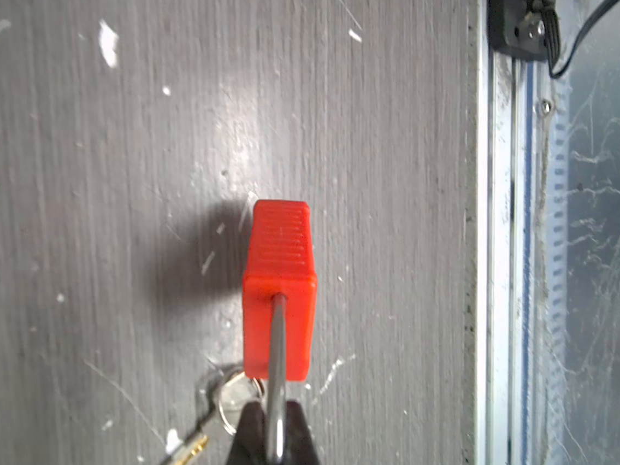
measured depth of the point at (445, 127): 9.0 inches
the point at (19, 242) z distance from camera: 4.0 inches
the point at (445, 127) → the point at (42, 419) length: 9.2 inches
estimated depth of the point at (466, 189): 9.9 inches
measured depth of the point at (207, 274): 5.5 inches
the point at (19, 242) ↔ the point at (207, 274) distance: 2.5 inches
